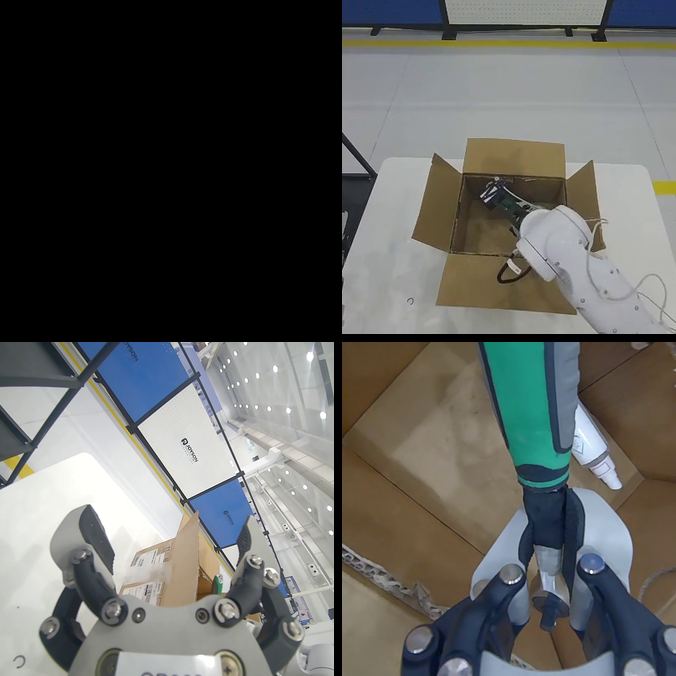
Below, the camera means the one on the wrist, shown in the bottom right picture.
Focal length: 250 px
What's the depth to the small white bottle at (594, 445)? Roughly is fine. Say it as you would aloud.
Two hundred sixty-one millimetres.

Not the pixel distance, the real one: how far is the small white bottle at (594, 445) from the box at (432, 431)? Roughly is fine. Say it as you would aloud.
One hundred seventy-eight millimetres.

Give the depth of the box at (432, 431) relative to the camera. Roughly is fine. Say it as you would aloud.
Two hundred eighty-five millimetres.

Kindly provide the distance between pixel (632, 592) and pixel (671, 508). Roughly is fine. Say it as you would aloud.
Ninety-nine millimetres.

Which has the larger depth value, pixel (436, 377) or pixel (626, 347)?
Pixel (436, 377).

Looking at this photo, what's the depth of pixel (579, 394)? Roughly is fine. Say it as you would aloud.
Two hundred eighty-four millimetres.

